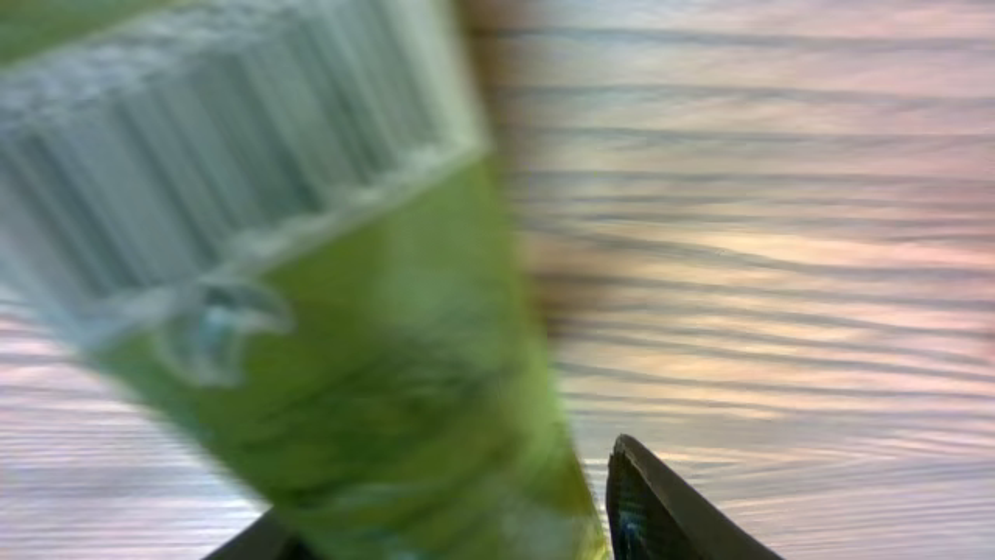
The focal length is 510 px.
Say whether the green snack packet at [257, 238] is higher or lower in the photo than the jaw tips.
Higher
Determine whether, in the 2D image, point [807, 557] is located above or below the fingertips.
Below
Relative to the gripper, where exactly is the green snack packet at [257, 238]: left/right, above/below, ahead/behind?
Left: 3.8 centimetres, up: 4.3 centimetres and forward: 0.4 centimetres
